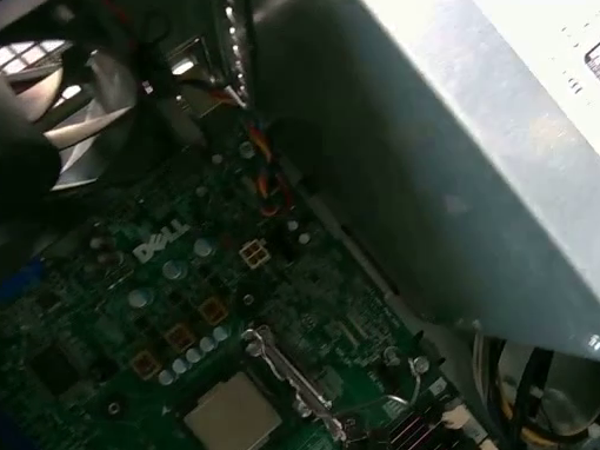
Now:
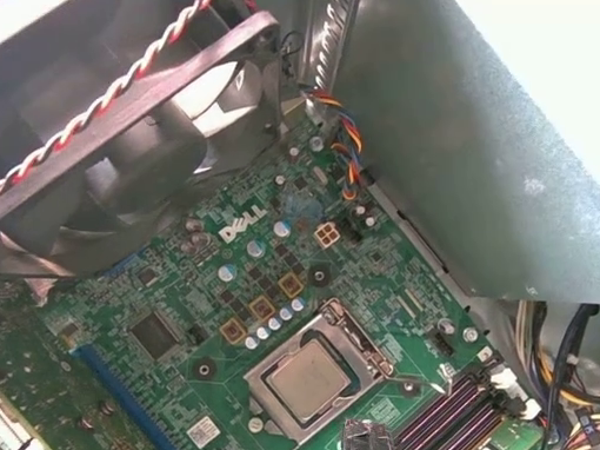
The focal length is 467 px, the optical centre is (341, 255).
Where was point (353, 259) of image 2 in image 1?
[287, 281]
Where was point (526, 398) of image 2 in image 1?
[482, 439]
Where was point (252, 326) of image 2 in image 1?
[168, 359]
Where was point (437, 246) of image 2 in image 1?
[384, 265]
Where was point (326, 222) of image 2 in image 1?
[254, 239]
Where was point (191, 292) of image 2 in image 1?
[99, 319]
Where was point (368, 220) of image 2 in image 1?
[302, 237]
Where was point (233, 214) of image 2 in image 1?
[150, 230]
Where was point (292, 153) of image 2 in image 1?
[215, 161]
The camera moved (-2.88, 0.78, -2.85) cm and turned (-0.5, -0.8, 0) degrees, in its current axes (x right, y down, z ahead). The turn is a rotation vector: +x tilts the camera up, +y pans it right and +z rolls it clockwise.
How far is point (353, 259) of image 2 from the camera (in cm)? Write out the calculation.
Same point in image 1: (287, 281)
Lens distortion: small
With the camera's turn undone = (287, 281) rotated by (0.5, 0.8, 0) degrees = (294, 277)
Parallax in x = 294 − 353 = -59 px
Pixels from centre = 294 − 341 = -47 px
Depth = (focal length × move right − pixels from centre × move ahead) / parallax = (467 × (-2.88) − (-47) × (-2.85)) / (-59) = (-1344.96 − 133.95) / (-59) = -1478.91 / (-59) = 25.1 cm
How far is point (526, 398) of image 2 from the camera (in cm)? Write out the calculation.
Same point in image 1: (482, 439)
Lens distortion: small
With the camera's turn undone = (482, 439) rotated by (0.5, 0.8, 0) degrees = (489, 435)
Parallax in x = 489 − 526 = -37 px
Pixels from centre = 489 − 341 = 148 px
Depth = (focal length × move right − pixels from centre × move ahead) / parallax = (467 × (-2.88) − 148 × (-2.85)) / (-37) = (-1344.96 − (-421.8)) / (-37) = -923.16 / (-37) = 25.0 cm
